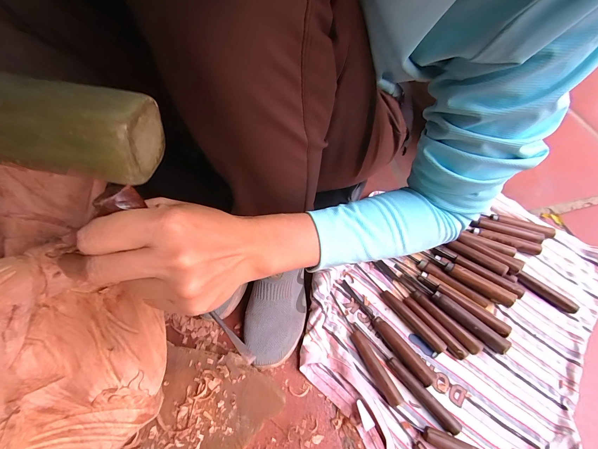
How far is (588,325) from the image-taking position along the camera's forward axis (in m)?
0.447

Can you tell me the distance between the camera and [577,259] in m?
0.517

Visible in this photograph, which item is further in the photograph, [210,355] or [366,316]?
[366,316]

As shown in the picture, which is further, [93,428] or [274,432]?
[274,432]

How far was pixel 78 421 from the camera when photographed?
0.674 ft

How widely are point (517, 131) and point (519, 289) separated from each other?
342mm

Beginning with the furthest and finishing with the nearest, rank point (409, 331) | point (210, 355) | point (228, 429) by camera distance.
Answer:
point (409, 331), point (210, 355), point (228, 429)

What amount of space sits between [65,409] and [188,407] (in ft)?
0.455

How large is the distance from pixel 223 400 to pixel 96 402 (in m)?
0.142

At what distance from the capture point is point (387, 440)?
356mm

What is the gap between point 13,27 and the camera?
0.808 feet

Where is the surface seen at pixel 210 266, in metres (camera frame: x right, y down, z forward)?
(-0.053, 0.025, 0.169)

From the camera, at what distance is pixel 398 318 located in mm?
440

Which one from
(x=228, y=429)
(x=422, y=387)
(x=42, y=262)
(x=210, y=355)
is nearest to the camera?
(x=42, y=262)

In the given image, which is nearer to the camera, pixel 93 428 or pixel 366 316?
pixel 93 428

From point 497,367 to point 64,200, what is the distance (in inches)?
22.71

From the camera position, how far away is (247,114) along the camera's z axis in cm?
16.3

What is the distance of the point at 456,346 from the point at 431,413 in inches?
3.84

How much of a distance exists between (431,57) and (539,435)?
484 mm

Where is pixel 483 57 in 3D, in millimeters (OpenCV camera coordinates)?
(114, -103, 175)

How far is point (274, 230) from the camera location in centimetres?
21.2

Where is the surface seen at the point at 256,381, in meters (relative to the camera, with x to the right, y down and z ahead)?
(-0.050, 0.184, 0.332)

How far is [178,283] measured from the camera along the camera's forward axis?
0.512ft
